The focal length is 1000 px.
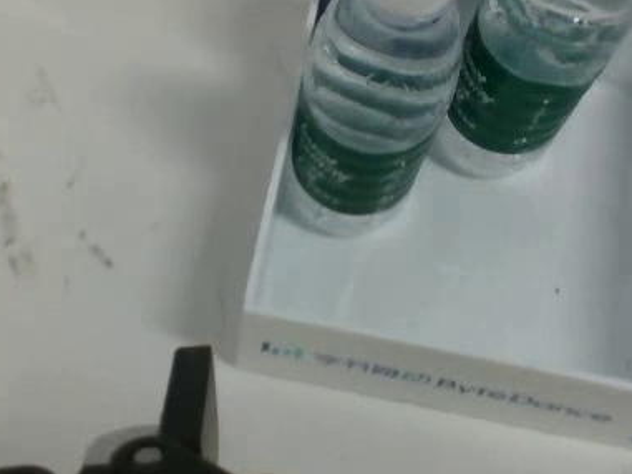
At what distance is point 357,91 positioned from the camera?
0.374 metres

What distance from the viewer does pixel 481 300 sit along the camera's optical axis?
484mm

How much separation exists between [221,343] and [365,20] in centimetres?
18.0

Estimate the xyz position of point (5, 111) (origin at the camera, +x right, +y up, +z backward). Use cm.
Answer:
(-15.6, 6.3, -50.3)

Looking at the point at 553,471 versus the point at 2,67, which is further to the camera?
the point at 2,67

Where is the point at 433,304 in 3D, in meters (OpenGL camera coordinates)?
(0.056, -0.032, -0.480)

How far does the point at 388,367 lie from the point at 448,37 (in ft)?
0.462

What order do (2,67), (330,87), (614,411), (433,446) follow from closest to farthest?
(330,87) < (614,411) < (433,446) < (2,67)

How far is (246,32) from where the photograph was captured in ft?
1.765

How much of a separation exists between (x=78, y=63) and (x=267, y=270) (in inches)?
5.97

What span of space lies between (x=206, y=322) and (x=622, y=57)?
253 mm

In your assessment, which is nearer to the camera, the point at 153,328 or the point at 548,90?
the point at 548,90

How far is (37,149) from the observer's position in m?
0.495

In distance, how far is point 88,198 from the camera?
48.8 centimetres

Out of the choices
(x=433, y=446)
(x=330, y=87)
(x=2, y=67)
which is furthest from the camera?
(x=2, y=67)

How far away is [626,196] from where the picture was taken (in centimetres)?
51.7

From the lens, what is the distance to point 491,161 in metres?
0.491

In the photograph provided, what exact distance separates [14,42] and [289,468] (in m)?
0.262

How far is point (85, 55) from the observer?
52.1 cm

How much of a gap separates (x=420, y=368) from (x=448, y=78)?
120 mm

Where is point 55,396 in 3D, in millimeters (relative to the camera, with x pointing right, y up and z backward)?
(-117, -72, -447)

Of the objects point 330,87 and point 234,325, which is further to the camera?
point 234,325

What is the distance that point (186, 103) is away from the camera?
516 millimetres
